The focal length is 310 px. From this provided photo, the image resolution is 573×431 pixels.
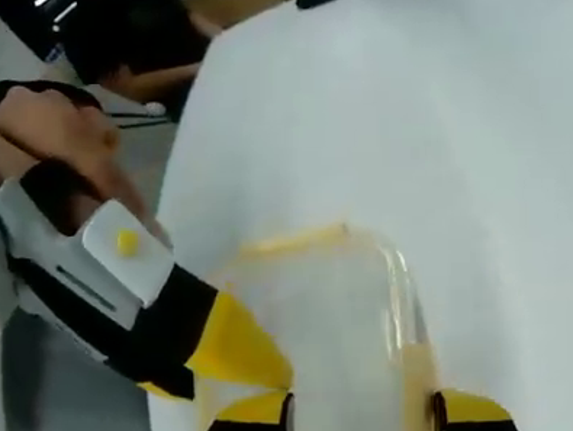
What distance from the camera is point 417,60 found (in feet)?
0.911

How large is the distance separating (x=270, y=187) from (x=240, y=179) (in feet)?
0.141

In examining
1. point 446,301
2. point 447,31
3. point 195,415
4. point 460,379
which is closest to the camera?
point 460,379

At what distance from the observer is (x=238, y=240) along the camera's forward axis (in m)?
0.272

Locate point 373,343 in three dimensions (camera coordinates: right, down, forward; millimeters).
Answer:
(54, 82, 180)

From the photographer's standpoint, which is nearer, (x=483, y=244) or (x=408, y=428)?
(x=408, y=428)

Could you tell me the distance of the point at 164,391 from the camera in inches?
5.47

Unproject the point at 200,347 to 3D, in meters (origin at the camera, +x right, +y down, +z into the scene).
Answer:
(-0.027, 0.038, 0.083)

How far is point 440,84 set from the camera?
0.815 feet

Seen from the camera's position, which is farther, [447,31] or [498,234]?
[447,31]

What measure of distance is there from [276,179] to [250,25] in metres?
0.420

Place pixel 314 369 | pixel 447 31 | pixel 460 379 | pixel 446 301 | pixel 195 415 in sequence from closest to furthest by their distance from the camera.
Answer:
pixel 460 379 < pixel 446 301 < pixel 314 369 < pixel 195 415 < pixel 447 31

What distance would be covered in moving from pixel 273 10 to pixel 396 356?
61.2 centimetres

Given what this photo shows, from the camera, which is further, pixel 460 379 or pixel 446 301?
pixel 446 301

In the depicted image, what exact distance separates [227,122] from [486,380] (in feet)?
1.216

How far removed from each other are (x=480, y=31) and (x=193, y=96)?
0.416m

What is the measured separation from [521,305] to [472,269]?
0.042 metres

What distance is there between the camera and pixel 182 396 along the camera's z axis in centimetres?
14.2

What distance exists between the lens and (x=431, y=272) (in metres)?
0.182

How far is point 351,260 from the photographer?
8.38 inches

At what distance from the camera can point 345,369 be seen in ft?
0.593

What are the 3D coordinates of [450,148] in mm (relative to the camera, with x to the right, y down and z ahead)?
(126, -56, 214)

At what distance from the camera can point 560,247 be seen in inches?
5.62
